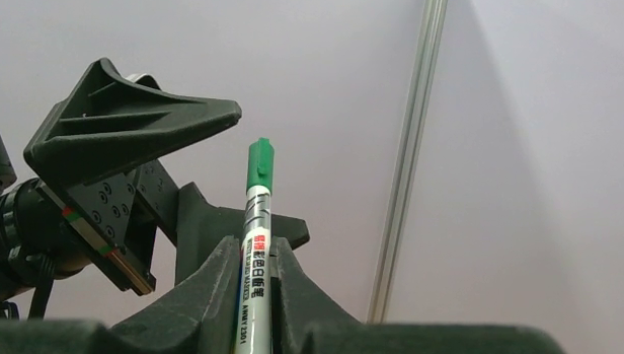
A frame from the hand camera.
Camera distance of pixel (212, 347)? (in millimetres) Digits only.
77
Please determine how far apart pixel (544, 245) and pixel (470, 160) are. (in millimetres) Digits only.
196
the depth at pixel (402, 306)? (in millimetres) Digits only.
933
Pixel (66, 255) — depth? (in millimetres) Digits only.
218
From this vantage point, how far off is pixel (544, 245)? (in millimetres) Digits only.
723
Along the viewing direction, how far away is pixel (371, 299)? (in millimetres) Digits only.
955
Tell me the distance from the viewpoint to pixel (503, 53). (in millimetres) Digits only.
799
